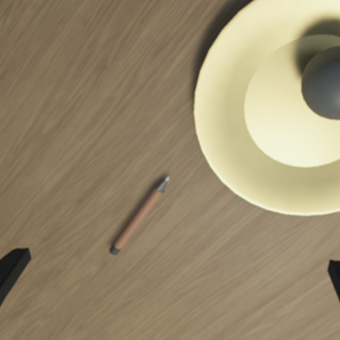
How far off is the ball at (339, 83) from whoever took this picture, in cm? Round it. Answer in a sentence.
The camera is separated from the ball at (339, 83) by 30 centimetres.

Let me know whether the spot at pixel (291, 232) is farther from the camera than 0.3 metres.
Yes

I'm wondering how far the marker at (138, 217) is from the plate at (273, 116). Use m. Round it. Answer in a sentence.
The segment joining the plate at (273, 116) and the marker at (138, 217) has a length of 0.20 metres.

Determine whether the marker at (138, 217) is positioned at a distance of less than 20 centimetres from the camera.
No

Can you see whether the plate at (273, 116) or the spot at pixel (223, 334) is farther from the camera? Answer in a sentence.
Ranking the plate at (273, 116) and the spot at pixel (223, 334) by depth, the farther comes out as the spot at pixel (223, 334).

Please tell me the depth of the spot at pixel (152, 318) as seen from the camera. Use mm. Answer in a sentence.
The spot at pixel (152, 318) lies at roughly 536 millimetres from the camera.

